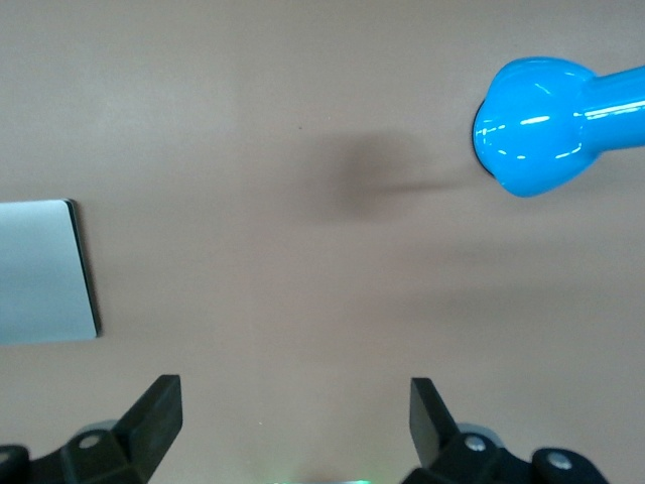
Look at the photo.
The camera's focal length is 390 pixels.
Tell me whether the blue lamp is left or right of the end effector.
right
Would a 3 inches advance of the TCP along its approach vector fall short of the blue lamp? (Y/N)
Y
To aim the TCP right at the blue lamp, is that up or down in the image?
up
